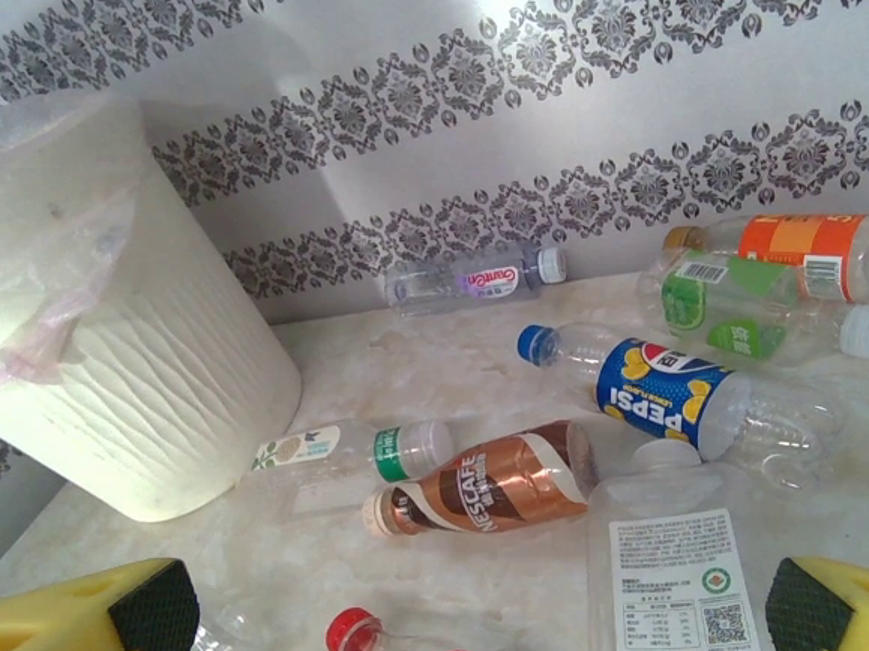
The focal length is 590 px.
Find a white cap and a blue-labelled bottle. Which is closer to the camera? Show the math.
White cap: pixel (868, 324), depth ≈ 35.0 cm
Blue-labelled bottle: pixel (772, 426), depth ≈ 31.6 cm
Compare the depths: 31.6 < 35.0
Closer: blue-labelled bottle
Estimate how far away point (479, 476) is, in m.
0.362
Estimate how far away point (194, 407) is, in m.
0.479
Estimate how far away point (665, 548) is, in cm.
28.9
